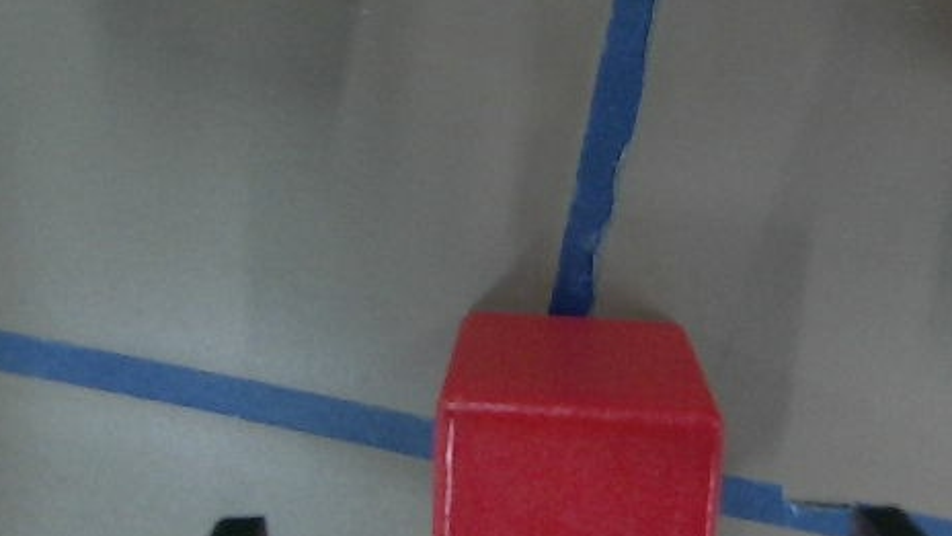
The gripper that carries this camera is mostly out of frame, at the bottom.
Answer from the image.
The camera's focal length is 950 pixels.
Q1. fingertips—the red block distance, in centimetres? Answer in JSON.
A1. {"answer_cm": 0.9}

